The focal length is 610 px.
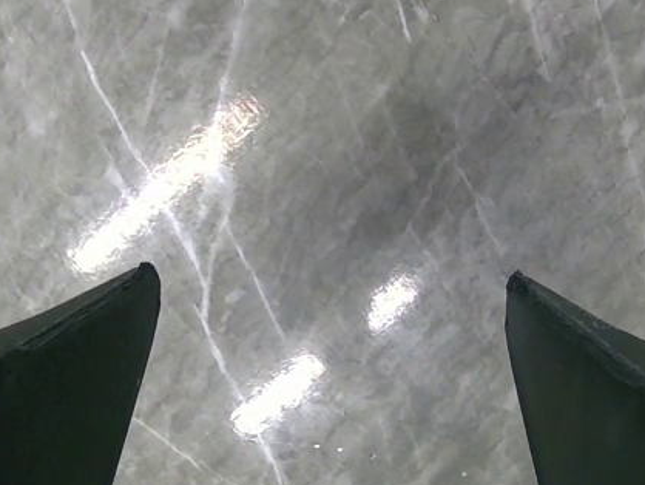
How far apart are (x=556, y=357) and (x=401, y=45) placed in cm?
17.7

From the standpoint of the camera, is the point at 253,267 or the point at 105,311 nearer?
the point at 105,311

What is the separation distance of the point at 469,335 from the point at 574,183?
8.3cm

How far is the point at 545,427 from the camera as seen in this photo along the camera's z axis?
11.8 cm

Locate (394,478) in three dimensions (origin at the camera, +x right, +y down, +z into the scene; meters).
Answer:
(0.034, 0.111, 0.288)

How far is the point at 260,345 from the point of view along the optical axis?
0.277 metres

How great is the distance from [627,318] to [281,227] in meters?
0.164

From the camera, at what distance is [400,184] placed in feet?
0.864

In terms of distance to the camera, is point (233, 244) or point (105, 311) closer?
point (105, 311)

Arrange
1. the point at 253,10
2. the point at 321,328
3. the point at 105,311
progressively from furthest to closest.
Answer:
1. the point at 321,328
2. the point at 253,10
3. the point at 105,311

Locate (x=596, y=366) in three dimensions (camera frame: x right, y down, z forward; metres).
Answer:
(0.043, 0.019, 0.093)

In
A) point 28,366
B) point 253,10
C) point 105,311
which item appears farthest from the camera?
point 253,10

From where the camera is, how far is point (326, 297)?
273 millimetres

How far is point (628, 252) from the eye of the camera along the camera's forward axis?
0.267 meters

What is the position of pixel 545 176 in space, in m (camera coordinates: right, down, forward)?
(0.099, -0.029, 0.262)

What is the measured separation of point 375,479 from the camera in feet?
0.946

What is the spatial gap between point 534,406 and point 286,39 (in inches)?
7.31

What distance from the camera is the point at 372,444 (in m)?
0.285

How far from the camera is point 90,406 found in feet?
0.379

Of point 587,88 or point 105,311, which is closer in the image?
point 105,311

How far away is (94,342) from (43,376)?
1.8cm

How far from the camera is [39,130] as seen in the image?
261 mm

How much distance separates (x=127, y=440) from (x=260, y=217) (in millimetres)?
121
